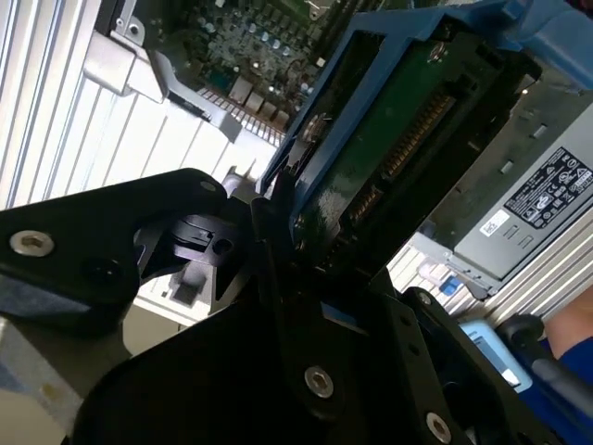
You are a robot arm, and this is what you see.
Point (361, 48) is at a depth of 14.3 centimeters.
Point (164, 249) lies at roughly 10.4 centimeters from the camera.
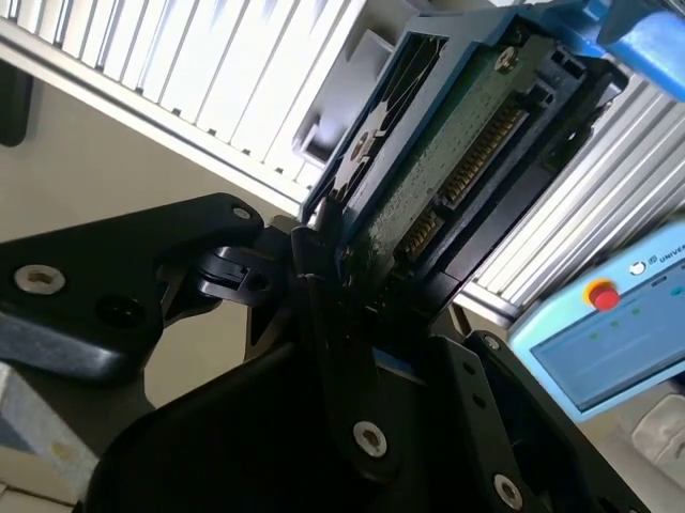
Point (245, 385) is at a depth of 7.4 centimeters.
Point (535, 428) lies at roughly 9.8 centimeters from the camera.
